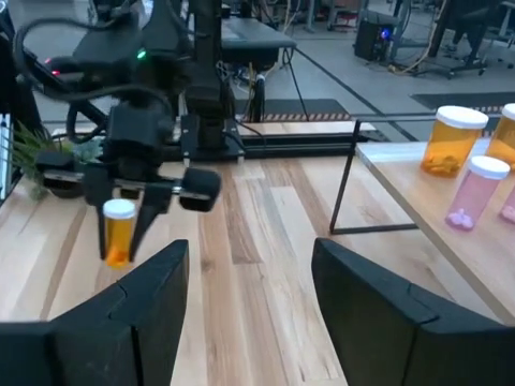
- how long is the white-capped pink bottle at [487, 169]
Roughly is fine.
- 7 cm
